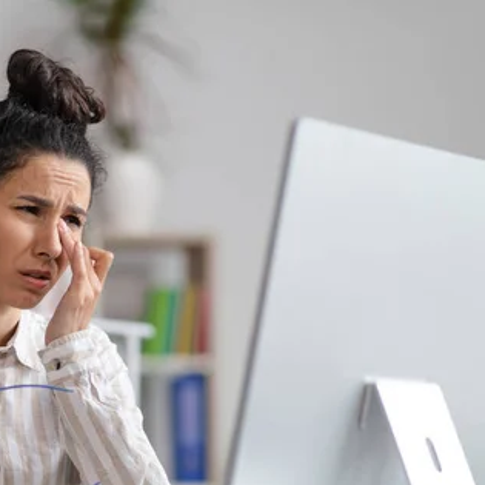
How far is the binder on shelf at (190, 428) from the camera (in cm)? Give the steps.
Edges: (189, 373), (189, 483)
Real span ≈ 25.9 cm
Span in the image = 483 − 373 = 110 px
Focal length ≈ 2550 px
Depth = focal length × real span / span in the image = 2550 × 25.9 / 110 = 600.4 cm
